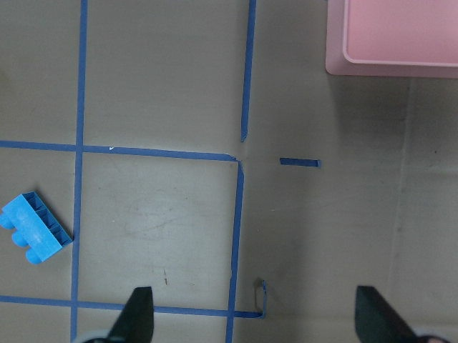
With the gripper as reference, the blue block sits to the left.
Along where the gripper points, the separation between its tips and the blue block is 0.314 meters.
